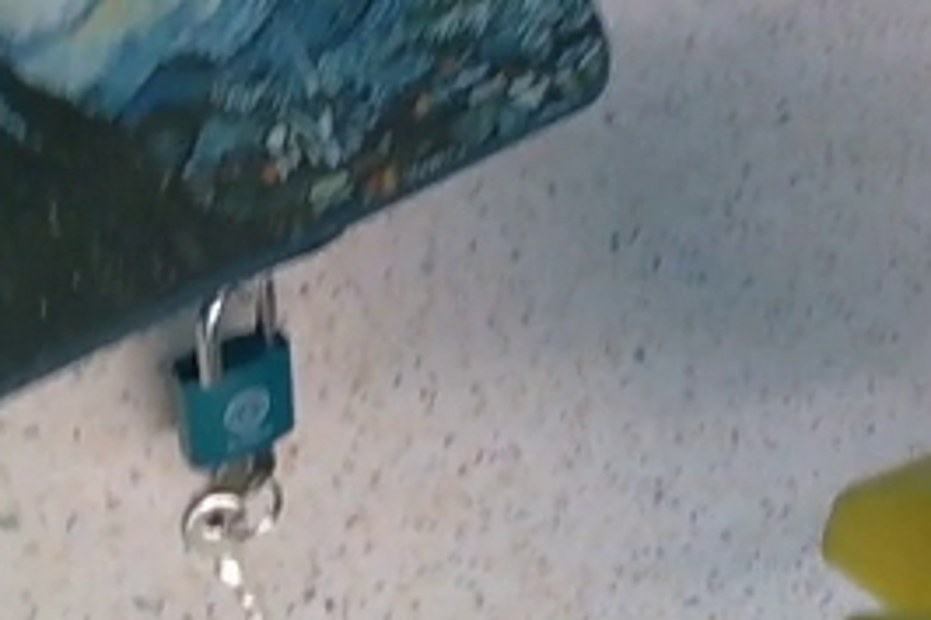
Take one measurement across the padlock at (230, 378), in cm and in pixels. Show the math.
Real size ≈ 2.3 cm
Endpoints: (176, 378), (292, 378)
Size in pixels = 292 − 176 = 116 px
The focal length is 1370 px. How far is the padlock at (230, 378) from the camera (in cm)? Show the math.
Depth = focal length × real size ÷ size in pixels = 1370 × 2.3 ÷ 116 = 27.2 cm
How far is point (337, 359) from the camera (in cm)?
32.1
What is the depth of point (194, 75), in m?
0.23
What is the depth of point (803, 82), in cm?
44.9
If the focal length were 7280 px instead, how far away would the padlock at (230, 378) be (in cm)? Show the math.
Depth = focal length × real size ÷ size in pixels = 7280 × 2.3 ÷ 116 = 144.3 cm
